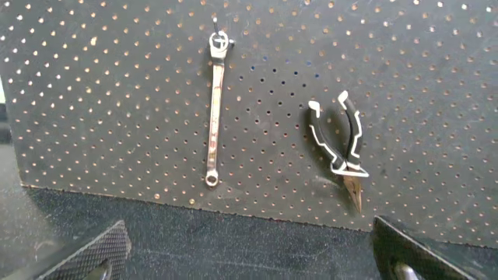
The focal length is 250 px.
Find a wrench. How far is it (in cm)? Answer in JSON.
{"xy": [220, 42], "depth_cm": 29.2}
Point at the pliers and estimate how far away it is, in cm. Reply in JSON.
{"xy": [345, 164], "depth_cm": 31.3}
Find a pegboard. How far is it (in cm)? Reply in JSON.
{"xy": [106, 64], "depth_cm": 31.5}
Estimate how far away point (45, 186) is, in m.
0.377
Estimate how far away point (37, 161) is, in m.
0.364
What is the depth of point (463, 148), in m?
0.317
